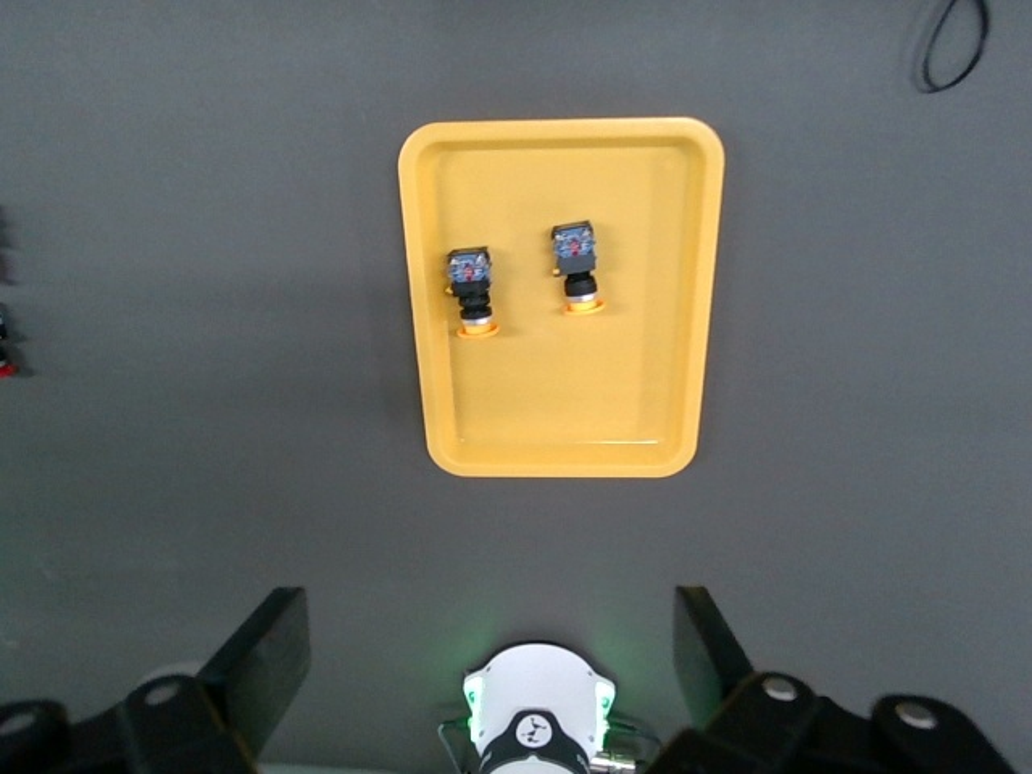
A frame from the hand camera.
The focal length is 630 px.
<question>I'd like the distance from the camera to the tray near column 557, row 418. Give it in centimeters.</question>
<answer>approximately 63.5 cm</answer>
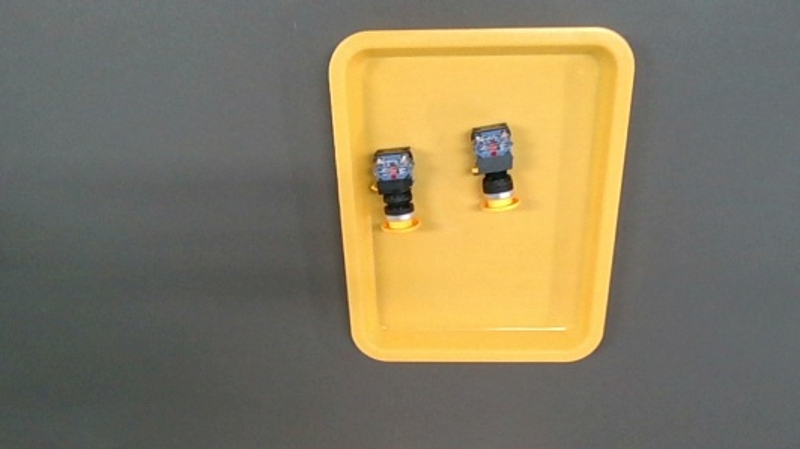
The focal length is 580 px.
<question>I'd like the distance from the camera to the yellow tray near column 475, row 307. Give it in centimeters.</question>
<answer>approximately 63.3 cm</answer>
